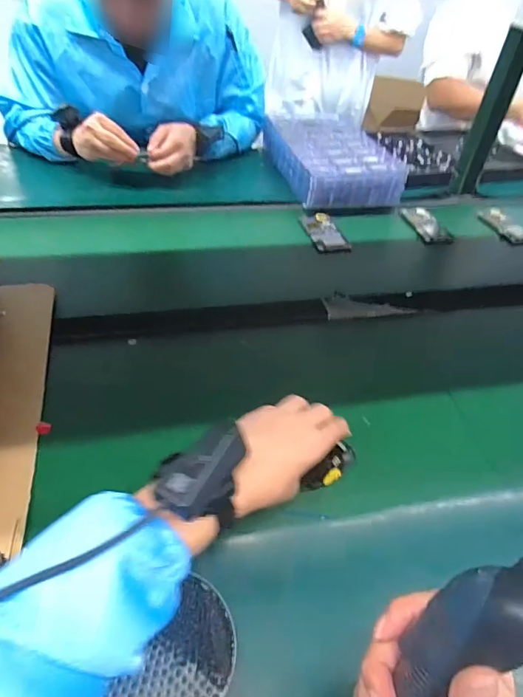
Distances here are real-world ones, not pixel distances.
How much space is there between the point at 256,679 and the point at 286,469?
6.59 inches

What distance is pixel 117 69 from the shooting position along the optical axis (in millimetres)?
950

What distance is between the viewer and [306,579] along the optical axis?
0.404 m

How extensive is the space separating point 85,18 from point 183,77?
0.214 metres

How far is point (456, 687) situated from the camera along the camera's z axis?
0.205 meters

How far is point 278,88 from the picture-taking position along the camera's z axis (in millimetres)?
1492

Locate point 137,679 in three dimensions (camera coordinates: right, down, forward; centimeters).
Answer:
(-9.2, 24.6, 33.3)

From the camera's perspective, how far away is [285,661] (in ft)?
1.212

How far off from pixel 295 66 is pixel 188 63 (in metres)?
0.549

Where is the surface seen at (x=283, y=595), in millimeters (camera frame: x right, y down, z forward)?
(19, 218, 397)

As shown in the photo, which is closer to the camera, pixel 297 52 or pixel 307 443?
pixel 307 443

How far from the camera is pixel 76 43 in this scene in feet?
3.012

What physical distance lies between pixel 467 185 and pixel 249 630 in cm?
96.3

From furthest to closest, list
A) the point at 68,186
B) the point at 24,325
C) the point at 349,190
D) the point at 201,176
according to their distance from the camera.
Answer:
1. the point at 201,176
2. the point at 68,186
3. the point at 349,190
4. the point at 24,325

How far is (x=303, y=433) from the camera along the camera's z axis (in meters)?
0.411

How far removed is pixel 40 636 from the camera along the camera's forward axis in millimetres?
231

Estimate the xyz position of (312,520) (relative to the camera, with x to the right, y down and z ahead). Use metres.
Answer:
(0.050, 0.168, 0.438)

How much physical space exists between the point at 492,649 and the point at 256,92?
3.787 feet

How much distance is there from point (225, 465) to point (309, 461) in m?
0.114

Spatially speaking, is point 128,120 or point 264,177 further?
point 264,177

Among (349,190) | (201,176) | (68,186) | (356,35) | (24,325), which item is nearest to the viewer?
(24,325)

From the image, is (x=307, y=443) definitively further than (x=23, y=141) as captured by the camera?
No

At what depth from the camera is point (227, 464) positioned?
1.020 feet
